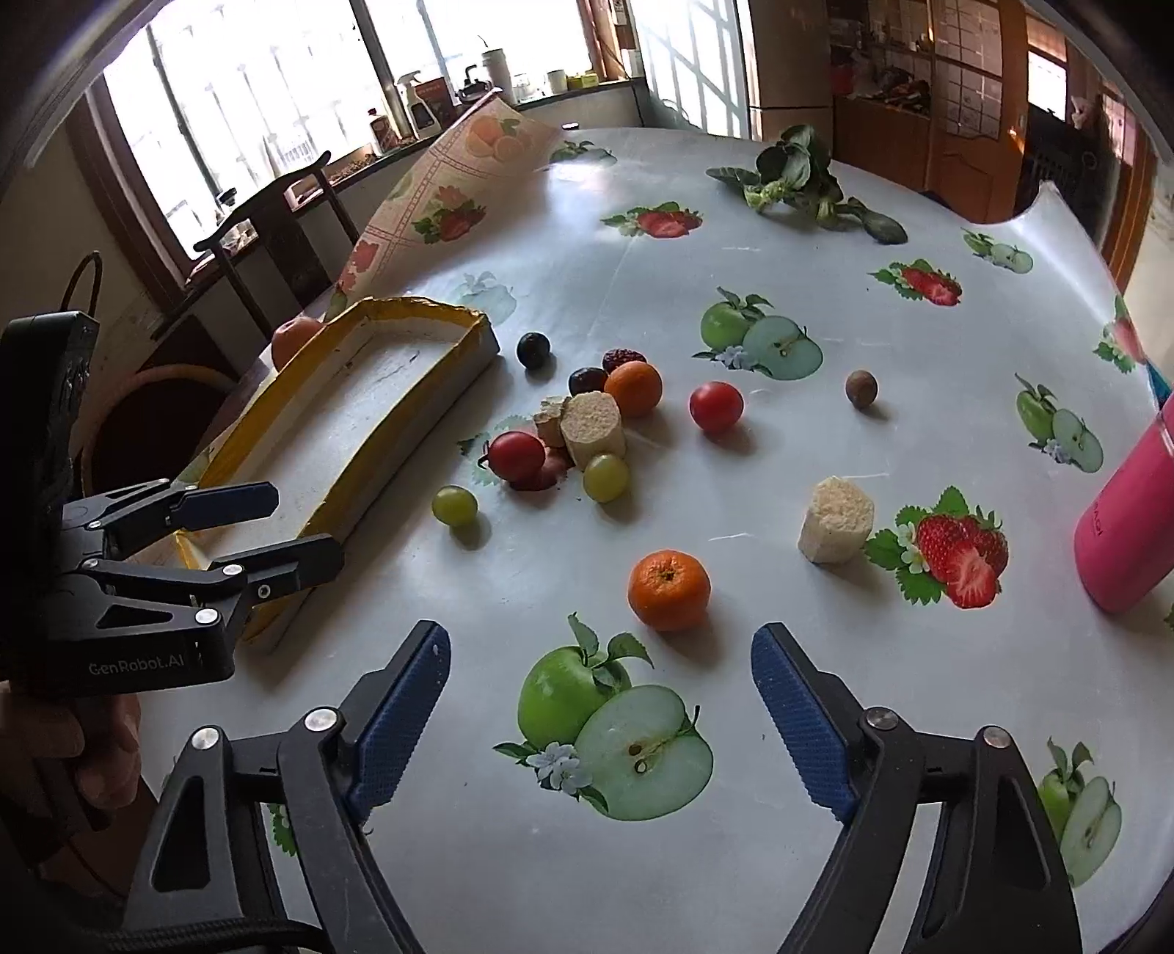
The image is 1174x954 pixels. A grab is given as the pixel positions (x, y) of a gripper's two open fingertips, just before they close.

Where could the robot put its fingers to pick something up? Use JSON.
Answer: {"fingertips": [[454, 553], [466, 478]]}

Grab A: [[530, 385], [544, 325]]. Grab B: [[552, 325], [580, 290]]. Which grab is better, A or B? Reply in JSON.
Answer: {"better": "A", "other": "misses"}

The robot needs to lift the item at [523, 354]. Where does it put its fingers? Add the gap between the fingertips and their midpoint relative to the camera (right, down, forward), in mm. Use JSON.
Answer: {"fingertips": [[508, 366], [562, 341]], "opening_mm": 45, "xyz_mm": [-47, -113, 324]}

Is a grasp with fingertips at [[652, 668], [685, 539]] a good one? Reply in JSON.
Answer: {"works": true}

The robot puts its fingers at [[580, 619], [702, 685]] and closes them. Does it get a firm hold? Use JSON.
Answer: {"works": false, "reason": "misses"}

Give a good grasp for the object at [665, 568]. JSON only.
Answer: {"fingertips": [[608, 609], [733, 589]]}

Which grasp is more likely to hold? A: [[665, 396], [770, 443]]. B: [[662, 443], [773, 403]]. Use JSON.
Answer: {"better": "B", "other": "blocked"}

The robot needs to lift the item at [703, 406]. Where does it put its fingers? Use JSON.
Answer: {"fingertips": [[685, 403], [745, 433]]}

